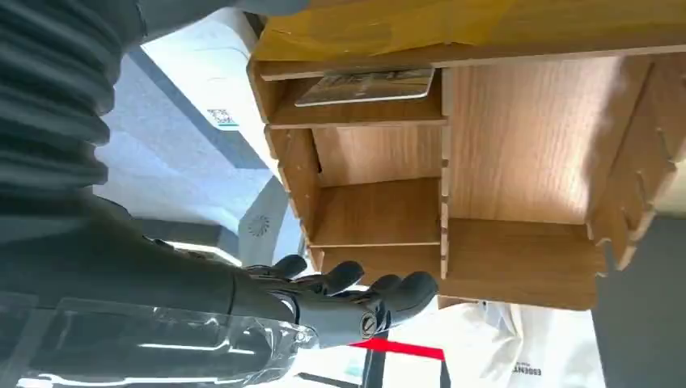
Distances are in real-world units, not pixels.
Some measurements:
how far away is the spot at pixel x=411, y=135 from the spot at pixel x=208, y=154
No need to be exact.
79in

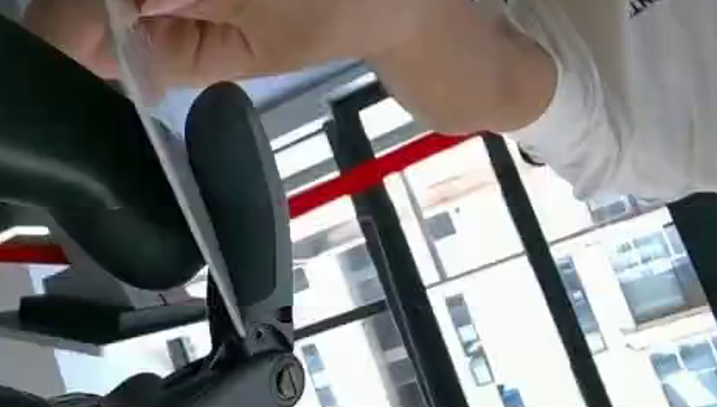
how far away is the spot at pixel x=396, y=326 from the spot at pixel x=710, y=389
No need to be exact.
51in

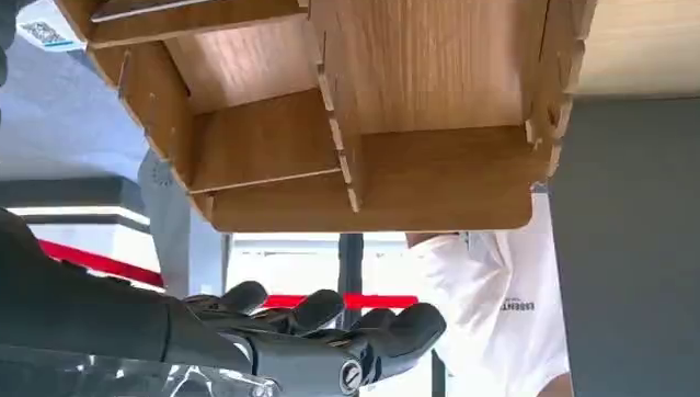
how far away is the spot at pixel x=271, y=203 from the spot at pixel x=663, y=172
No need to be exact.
11in

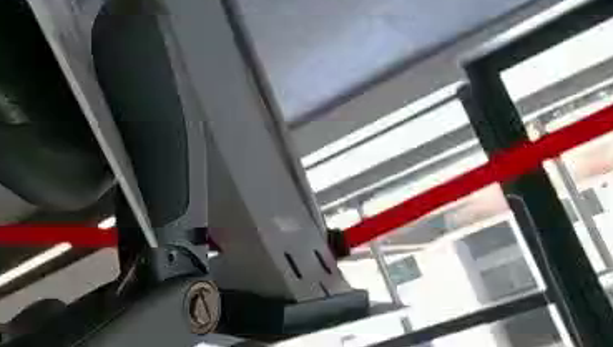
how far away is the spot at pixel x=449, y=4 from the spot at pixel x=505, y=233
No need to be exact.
42in

